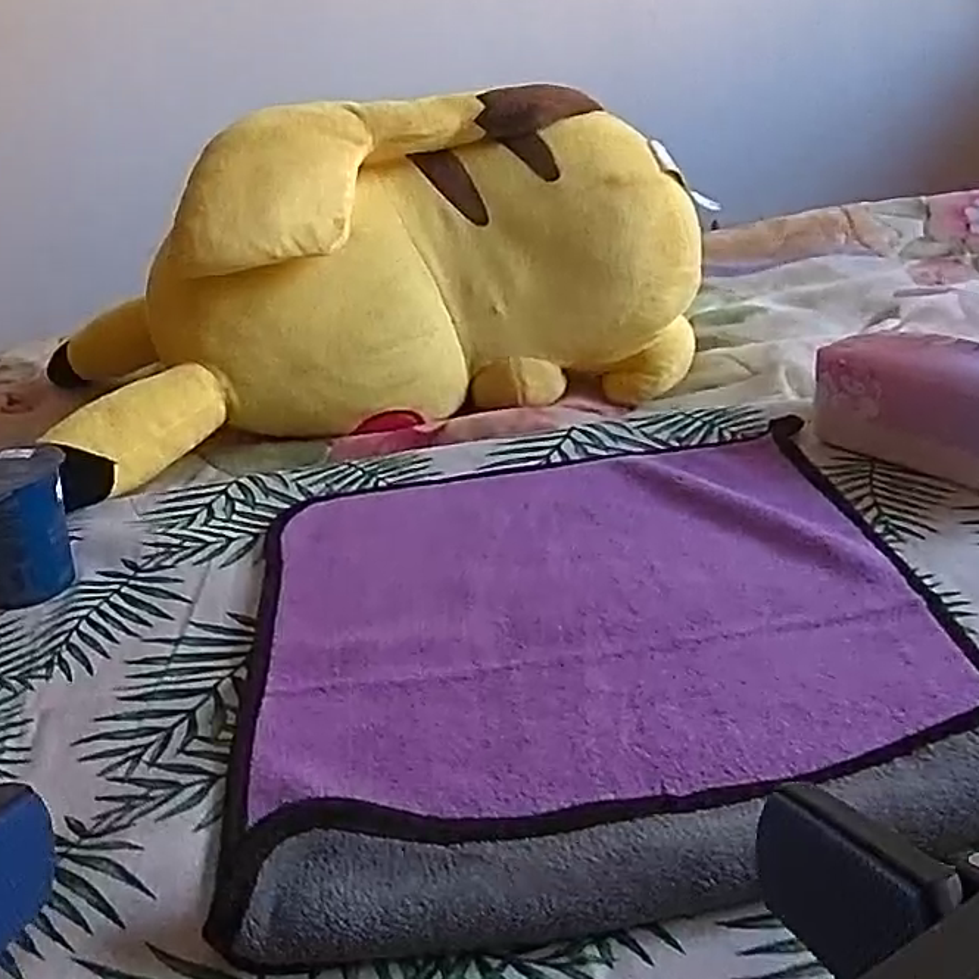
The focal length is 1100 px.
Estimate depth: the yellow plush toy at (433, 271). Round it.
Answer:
The depth is 69 cm.
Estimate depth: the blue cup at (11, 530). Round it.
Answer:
The depth is 49 cm.
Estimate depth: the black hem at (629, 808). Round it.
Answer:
The depth is 32 cm.
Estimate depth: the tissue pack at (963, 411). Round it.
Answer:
The depth is 49 cm.
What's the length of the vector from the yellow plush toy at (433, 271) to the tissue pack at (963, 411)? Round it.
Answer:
Somewhere around 34 cm.
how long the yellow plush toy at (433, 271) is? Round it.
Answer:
Best guess, 36 cm.
